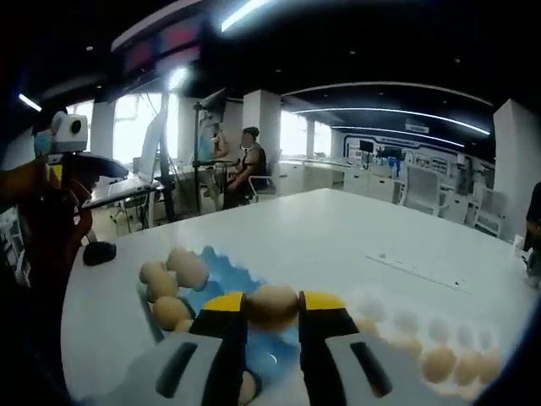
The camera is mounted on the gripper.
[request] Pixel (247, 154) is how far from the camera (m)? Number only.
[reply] 1.970
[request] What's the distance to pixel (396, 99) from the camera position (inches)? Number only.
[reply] 112.3
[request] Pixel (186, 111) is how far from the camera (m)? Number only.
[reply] 3.641
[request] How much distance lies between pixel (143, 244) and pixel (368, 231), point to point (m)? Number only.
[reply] 0.588
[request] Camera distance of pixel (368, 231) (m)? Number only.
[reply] 0.451
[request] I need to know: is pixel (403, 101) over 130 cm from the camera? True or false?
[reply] True.
